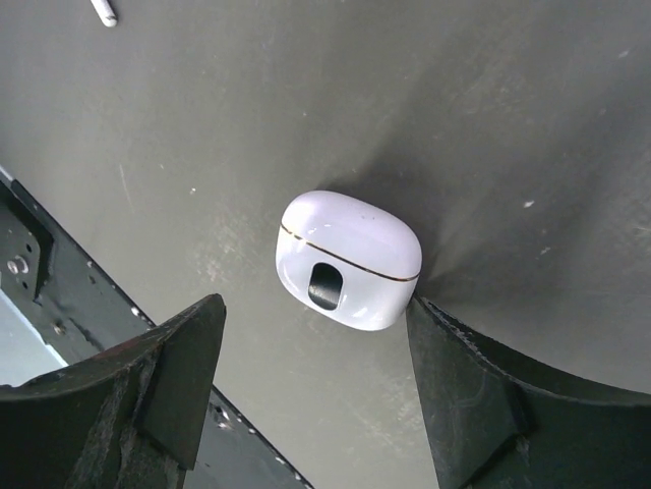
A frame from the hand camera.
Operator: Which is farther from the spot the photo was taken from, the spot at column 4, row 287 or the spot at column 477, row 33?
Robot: I'd go with the spot at column 4, row 287.
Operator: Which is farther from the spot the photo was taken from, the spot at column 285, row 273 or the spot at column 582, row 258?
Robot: I'd go with the spot at column 285, row 273.
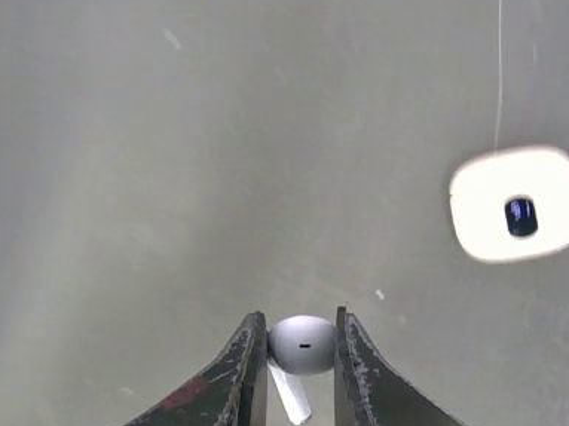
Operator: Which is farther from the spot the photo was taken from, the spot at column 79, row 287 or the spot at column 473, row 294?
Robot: I'd go with the spot at column 79, row 287.
